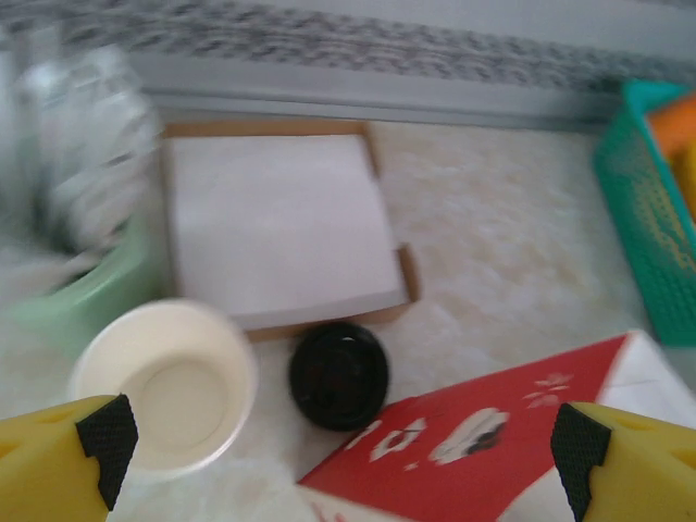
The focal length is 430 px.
Pixel [138, 54] farther than pixel [75, 74] by, in millimeters? Use a full sentence.
=> The extra depth of pixel [138, 54] over pixel [75, 74] is 238 millimeters.
How far does the loose black lid @ [338, 374] lie from the point of view of this shot, in millimeters? Use a full sentence.
=> The loose black lid @ [338, 374] appears at a camera distance of 377 millimeters.
Can you estimate how far pixel [46, 463] is from the loose black lid @ [338, 374], in millimeters? Use a full sentence.
=> The Euclidean distance from the loose black lid @ [338, 374] to pixel [46, 463] measures 318 millimeters.
I'd like the distance from the camera to pixel [40, 382]. In millimeters, please. Use a full sentence.
=> Pixel [40, 382] is at a depth of 338 millimeters.
